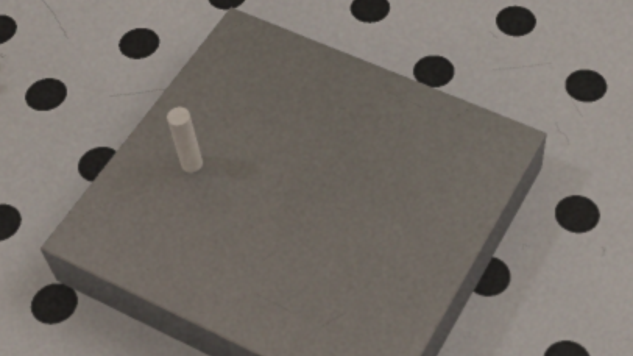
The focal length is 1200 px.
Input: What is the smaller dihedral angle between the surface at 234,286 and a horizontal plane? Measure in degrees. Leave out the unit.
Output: 0
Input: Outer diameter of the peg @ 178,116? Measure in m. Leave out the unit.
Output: 0.007
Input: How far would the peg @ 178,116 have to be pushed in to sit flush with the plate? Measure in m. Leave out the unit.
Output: 0.024
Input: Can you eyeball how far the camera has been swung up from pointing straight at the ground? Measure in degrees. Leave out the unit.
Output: 35
